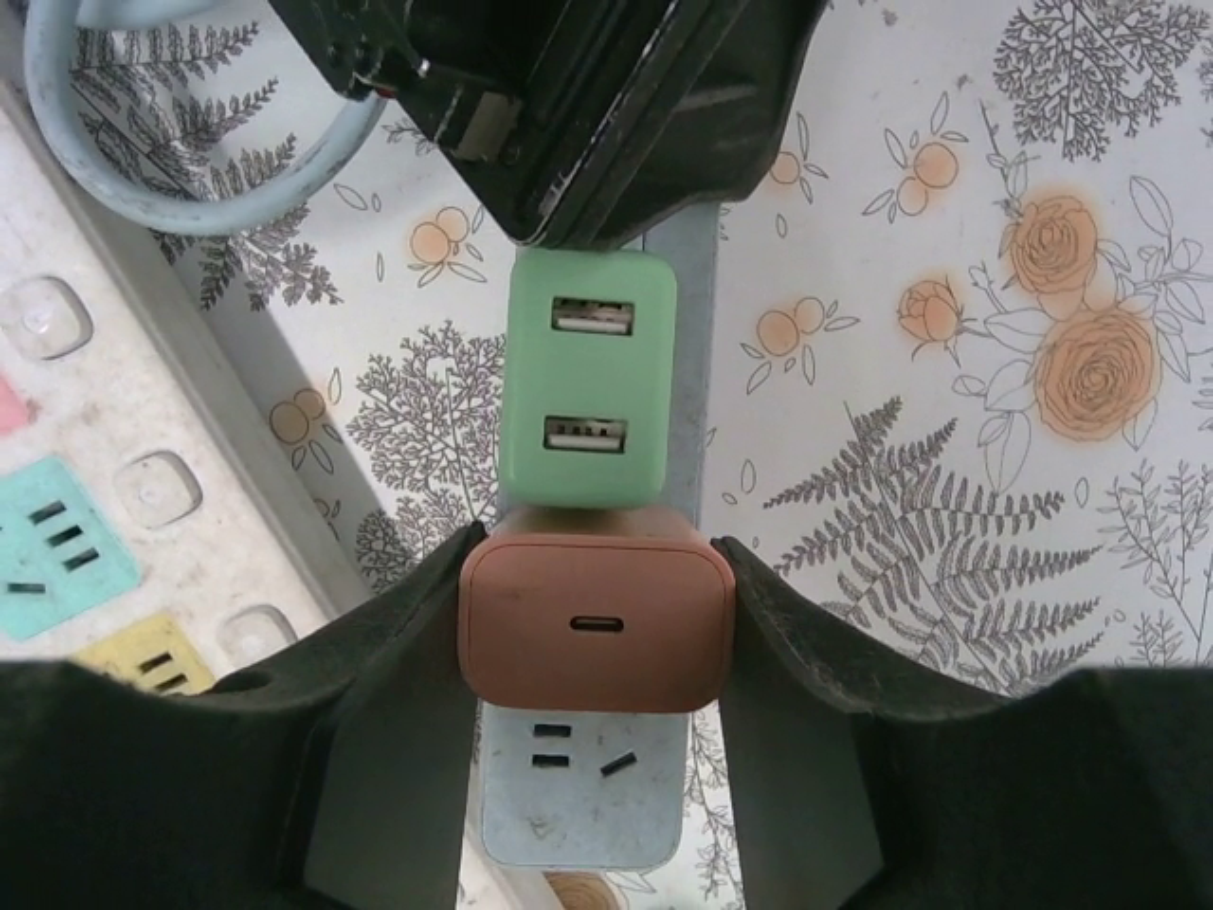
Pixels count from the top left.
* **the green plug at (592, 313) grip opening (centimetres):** 2.5
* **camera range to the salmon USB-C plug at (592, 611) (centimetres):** 11.2
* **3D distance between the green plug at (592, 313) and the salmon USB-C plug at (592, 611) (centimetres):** 4.4
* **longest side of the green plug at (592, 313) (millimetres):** 37
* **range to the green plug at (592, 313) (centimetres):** 10.9
